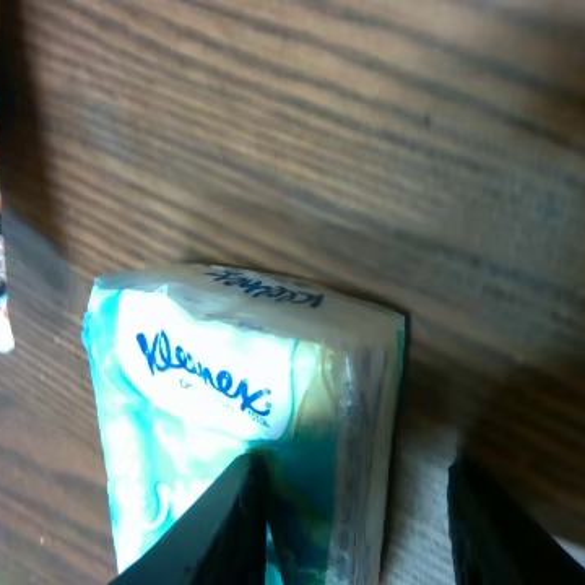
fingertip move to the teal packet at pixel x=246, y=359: 1 inch left / 1 inch up / 0 inches forward
